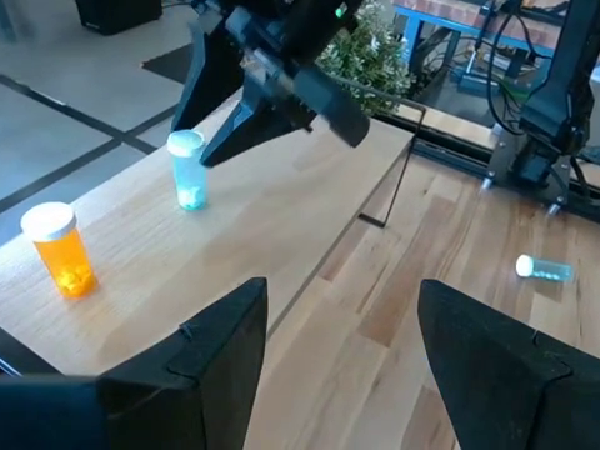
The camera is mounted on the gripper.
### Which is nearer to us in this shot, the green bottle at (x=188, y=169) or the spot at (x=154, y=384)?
the spot at (x=154, y=384)

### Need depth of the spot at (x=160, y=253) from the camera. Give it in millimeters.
302 millimeters

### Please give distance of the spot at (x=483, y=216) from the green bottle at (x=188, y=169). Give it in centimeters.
45.9 centimeters

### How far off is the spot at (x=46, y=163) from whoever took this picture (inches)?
73.5 inches

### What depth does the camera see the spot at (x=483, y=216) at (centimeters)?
59.6 centimeters

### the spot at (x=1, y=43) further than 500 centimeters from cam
no

